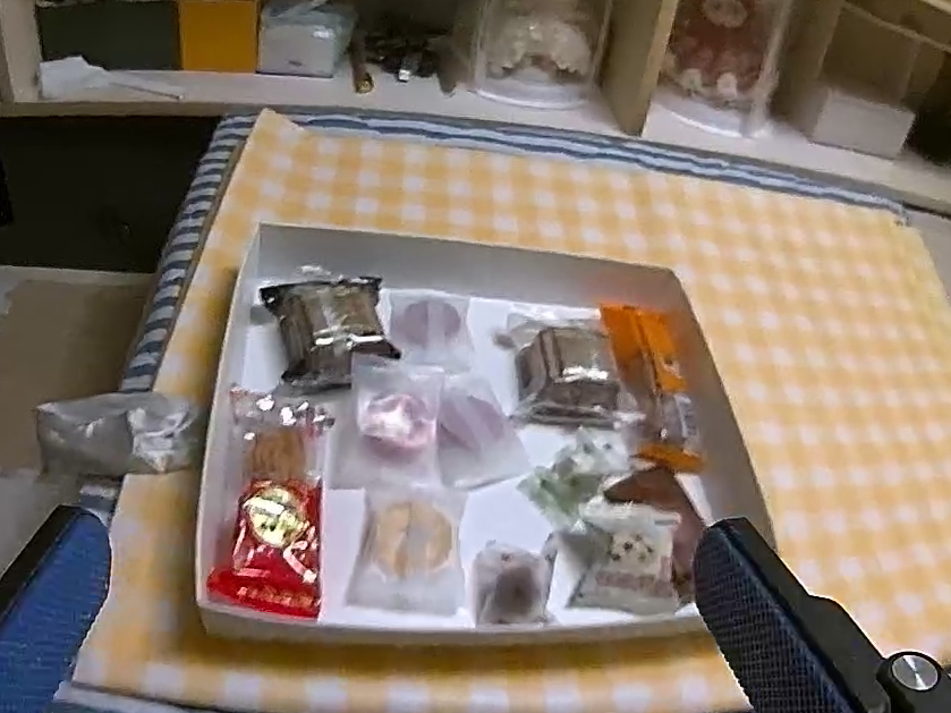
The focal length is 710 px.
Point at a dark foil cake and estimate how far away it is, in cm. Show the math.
Position in the image: (324, 323)
Endpoints: (281, 343), (380, 318)
Apparent size = sqrt((380 - 281)^2 + (343 - 318)^2) = 102 px
True size ≈ 6.7 cm
Depth = focal length * true size / apparent size = 710 * 6.7 / 102 = 46.6 cm
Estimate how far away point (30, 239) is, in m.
0.856
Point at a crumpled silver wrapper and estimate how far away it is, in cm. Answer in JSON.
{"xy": [115, 431], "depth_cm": 39.1}
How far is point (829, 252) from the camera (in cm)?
64.4
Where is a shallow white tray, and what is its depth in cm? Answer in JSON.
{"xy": [273, 240], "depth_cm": 49.6}
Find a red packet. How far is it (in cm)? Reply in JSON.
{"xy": [272, 544], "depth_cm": 34.9}
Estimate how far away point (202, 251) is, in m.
0.514
